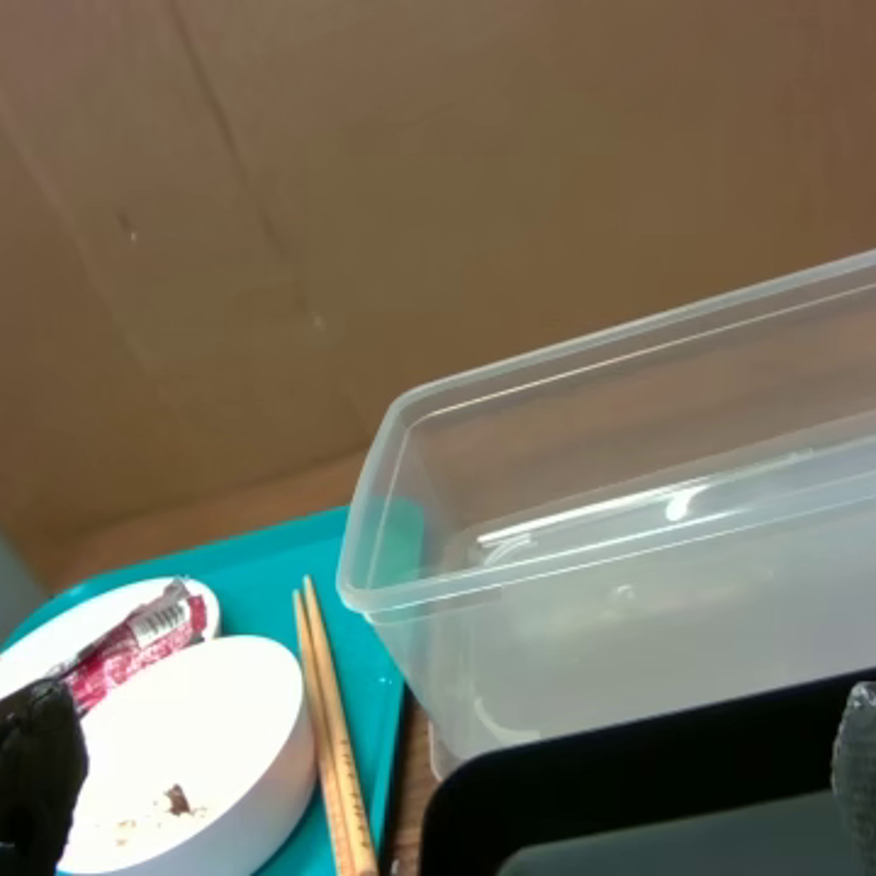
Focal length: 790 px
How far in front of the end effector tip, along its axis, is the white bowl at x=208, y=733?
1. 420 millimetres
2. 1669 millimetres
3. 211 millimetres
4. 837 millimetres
3. 211 millimetres
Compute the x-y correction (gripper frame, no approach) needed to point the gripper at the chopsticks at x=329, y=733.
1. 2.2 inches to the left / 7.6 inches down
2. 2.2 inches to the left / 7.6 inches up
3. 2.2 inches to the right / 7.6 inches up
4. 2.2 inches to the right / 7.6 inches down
1. 2.2 inches to the left / 7.6 inches down
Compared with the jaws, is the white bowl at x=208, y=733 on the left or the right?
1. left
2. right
1. left
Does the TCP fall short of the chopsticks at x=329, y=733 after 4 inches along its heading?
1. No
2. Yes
2. Yes
